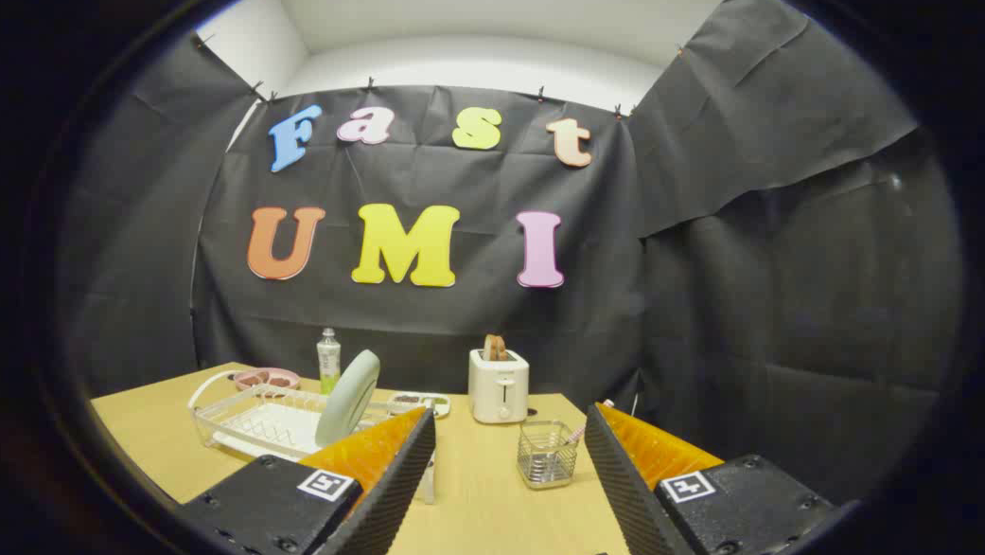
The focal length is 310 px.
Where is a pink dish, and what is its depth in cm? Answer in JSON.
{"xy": [267, 376], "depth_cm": 64.2}
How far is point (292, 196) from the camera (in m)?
0.842
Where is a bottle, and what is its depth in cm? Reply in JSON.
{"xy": [328, 362], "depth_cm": 63.5}
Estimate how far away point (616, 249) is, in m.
1.109
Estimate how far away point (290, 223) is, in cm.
84.1
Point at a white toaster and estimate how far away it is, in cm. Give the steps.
Position in the image: (498, 384)
Edge pixels: (468, 386), (528, 386)
Size in the image = 528 - 468 = 60 px
Physical size ~ 13.2 cm
Depth = focal length * physical size / size in the image = 310 * 13.2 / 60 = 68.2 cm
